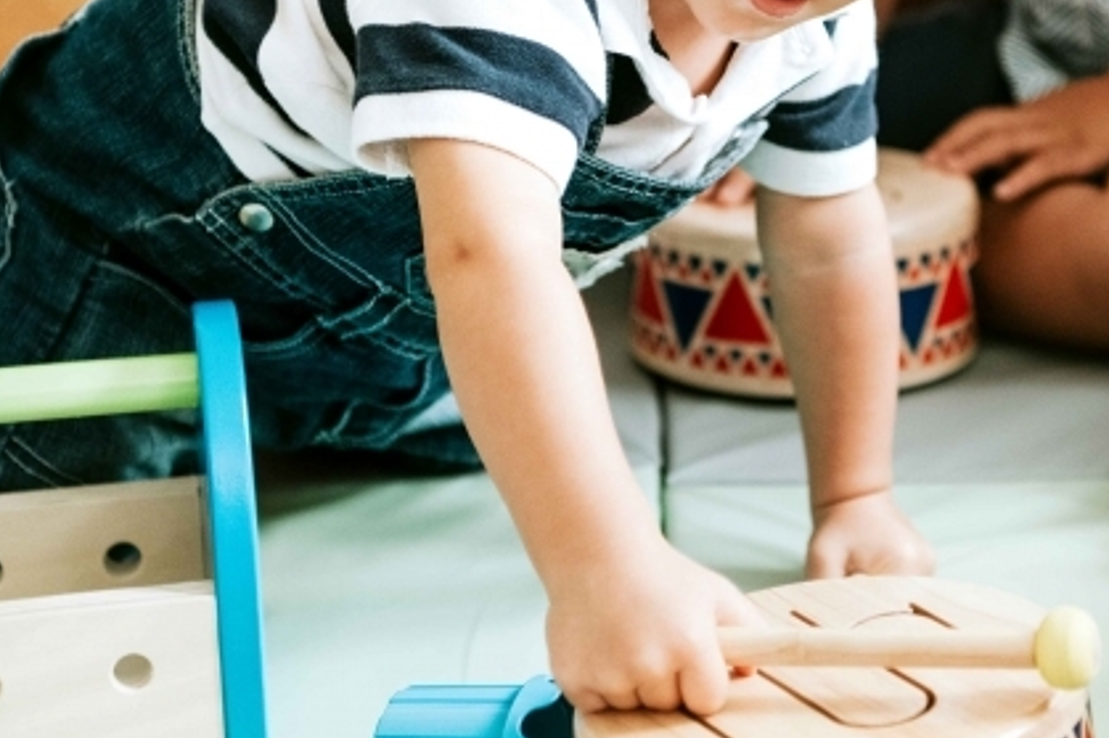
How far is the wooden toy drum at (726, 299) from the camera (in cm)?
110.3
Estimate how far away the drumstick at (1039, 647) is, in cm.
57.8
